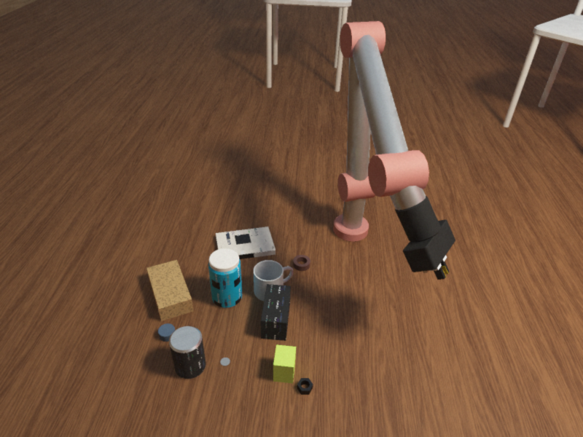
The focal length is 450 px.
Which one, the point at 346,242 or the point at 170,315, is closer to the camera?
the point at 170,315

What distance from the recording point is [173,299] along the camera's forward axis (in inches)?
46.80

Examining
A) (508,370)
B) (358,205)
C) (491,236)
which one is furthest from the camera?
(491,236)

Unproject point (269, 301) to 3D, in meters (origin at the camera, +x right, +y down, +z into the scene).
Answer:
(-0.058, 0.215, 1.166)

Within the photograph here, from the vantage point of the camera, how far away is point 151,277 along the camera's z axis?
4.098 ft

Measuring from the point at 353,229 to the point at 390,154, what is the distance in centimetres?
56.6

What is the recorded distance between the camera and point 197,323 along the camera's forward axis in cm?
119.3

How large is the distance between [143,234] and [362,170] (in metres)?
0.734

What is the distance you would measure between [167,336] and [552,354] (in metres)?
0.981

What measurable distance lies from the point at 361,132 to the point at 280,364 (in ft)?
2.235

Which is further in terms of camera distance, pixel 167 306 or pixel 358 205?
pixel 358 205

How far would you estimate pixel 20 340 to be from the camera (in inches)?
44.58

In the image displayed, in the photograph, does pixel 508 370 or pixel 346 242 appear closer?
pixel 508 370

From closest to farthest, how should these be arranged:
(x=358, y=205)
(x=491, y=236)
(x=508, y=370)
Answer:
(x=508, y=370) → (x=358, y=205) → (x=491, y=236)

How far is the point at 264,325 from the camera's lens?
112.6 cm

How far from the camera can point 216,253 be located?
1.185 metres

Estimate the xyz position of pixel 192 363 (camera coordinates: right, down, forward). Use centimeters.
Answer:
(-22.6, 33.2, 102.6)

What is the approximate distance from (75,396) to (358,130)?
3.241 ft

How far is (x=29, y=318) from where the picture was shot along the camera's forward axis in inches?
46.74

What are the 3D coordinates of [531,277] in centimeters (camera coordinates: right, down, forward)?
(73.2, 17.9, 137.0)

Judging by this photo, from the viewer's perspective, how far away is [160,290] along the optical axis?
3.976 feet

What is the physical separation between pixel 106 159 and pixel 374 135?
1.259 metres

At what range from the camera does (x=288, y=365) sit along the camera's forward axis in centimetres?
102.4
